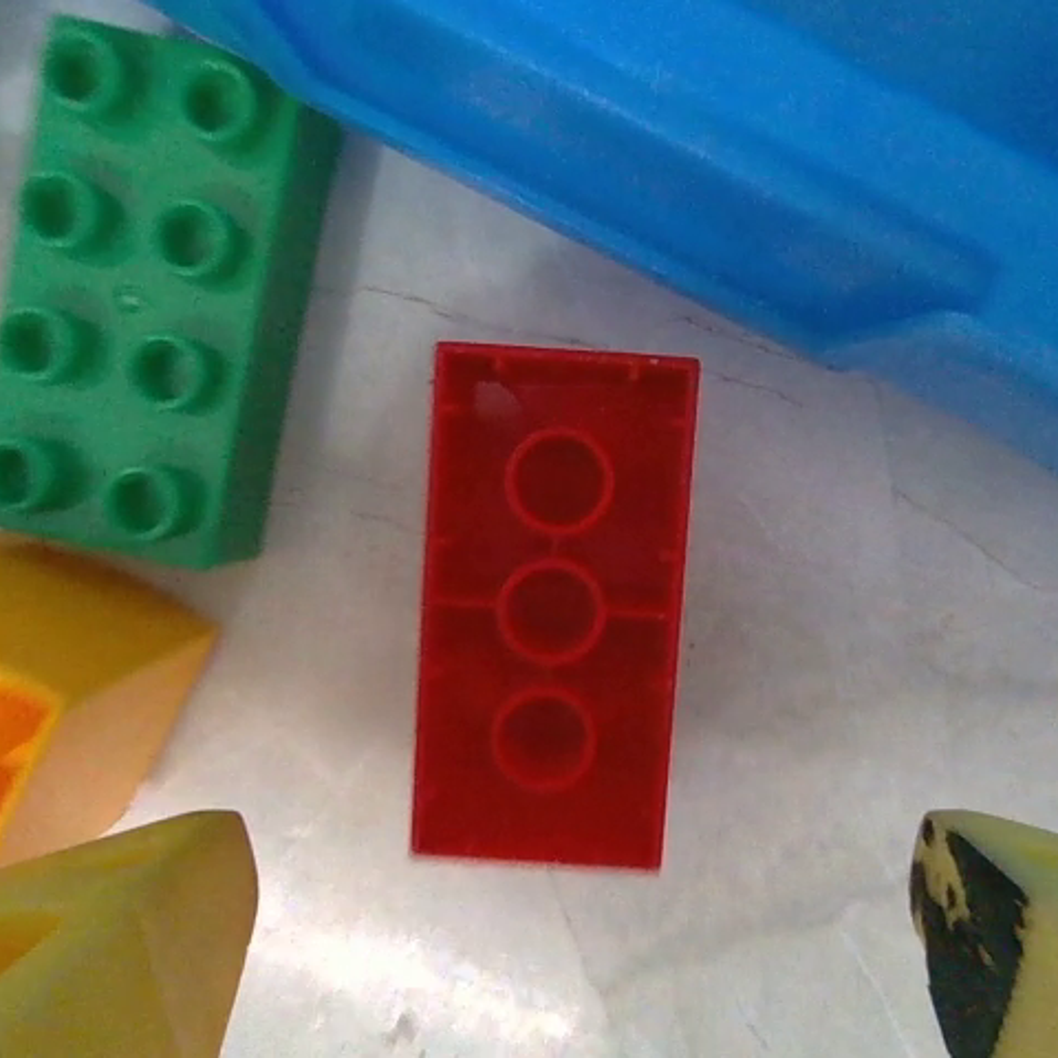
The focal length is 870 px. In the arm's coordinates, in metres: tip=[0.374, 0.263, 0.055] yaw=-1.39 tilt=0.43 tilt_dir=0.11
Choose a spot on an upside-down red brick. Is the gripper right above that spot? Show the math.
Upside-down red brick: pixel (554, 602)
Spot straight below the gripper: (578, 807)
Gap right in the image: about -0.003 m
Gap up in the image: about 0.027 m
Image right, in the arm's axes = (cos(yaw), sin(yaw)) = (cos(-1.39), sin(-1.39)) = (0.180, -0.984)
Image up, in the arm's axes = (-sin(yaw), cos(yaw)) = (0.984, 0.180)
Move = gap right * image right + gap up * image up = -0.003 * (0.180, -0.984) + 0.027 * (0.984, 0.180) = (0.026, 0.008) m
Goal = tip + move = (0.374, 0.263) + (0.026, 0.008) = (0.400, 0.271) m
Length of the move = sqrt(0.026^2 + 0.008^2) = 0.027 m
Lined up (within 0.02 m)? 0.027 >= 0.02, so no
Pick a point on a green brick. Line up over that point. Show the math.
Green brick: pixel (144, 287)
Spot straight below the gripper: (578, 807)
Gap right in the image: about -0.054 m
Gap up in the image: about 0.066 m
Image right, in the arm's axes = (cos(yaw), sin(yaw)) = (cos(-1.39), sin(-1.39)) = (0.180, -0.984)
Image up, in the arm's axes = (-sin(yaw), cos(yaw)) = (0.984, 0.180)
Move = gap right * image right + gap up * image up = -0.054 * (0.180, -0.984) + 0.066 * (0.984, 0.180) = (0.055, 0.065) m
Goal = tip + move = (0.374, 0.263) + (0.055, 0.065) = (0.429, 0.328) m
Length of the move = sqrt(0.055^2 + 0.065^2) = 0.085 m
Lined up before the move (within 0.02 m)? 0.085 >= 0.02, so no
